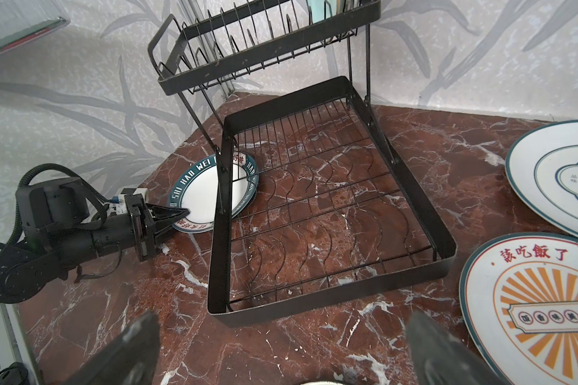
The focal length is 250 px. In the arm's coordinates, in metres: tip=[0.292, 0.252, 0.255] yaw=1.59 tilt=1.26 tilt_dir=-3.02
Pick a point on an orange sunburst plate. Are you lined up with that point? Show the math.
Orange sunburst plate: at (555, 310)
Going straight down, the gripper lands: below the image
Error right in the image ≈ 0.218 m
Error up in the image ≈ 0.064 m
Image right, in the arm's axes = (cos(yaw), sin(yaw)) = (cos(1.59), sin(1.59)) = (-0.019, 1.000)
Image up, in the arm's axes = (-sin(yaw), cos(yaw)) = (-1.000, -0.019)
Move = error right × image right + error up × image up = 0.218 × (-0.019, 1.000) + 0.064 × (-1.000, -0.019) = (-0.068, 0.217) m
Target = tip + move = (0.292, 0.252) + (-0.068, 0.217) = (0.224, 0.469) m
Length of the move = √((-0.068)² + 0.217²) = 0.227 m
Lined up (within 0.02 m)? 0.227 ≥ 0.02, so no
